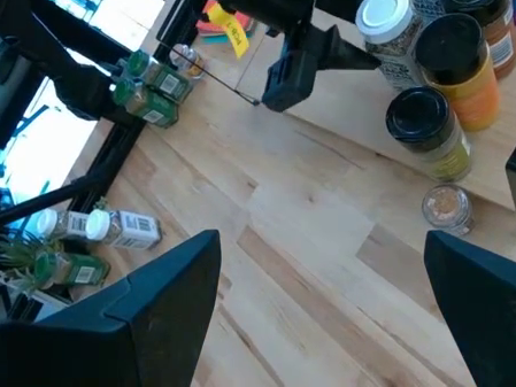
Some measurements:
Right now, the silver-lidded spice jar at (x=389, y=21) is 23.8 cm from the gripper tips.
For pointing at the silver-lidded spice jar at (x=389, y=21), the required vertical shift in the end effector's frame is up.
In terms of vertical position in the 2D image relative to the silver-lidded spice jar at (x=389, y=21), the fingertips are further down.
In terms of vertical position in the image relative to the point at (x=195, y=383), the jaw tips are further up.
